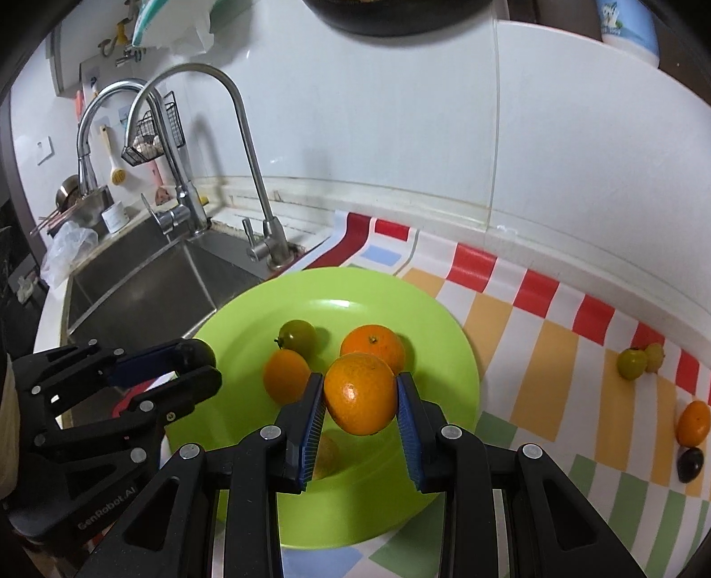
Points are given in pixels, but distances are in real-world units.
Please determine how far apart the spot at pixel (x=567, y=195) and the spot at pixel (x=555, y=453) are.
203 millimeters

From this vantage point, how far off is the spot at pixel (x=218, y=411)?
166 millimeters

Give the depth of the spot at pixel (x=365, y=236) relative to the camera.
321 millimeters

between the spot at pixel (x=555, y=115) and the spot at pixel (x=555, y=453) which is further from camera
the spot at pixel (x=555, y=115)

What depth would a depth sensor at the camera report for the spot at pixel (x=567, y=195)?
177 millimeters

